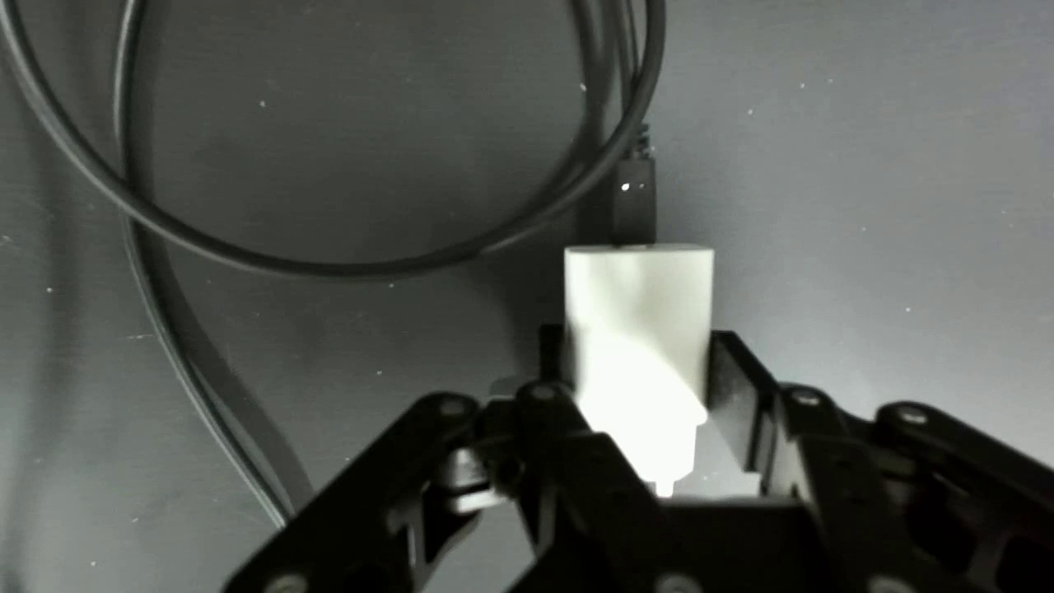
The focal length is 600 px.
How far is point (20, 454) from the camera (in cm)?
19.8
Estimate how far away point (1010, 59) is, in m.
0.188
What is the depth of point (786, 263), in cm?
19.7
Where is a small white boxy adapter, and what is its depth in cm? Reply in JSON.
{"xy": [638, 289], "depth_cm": 16.1}
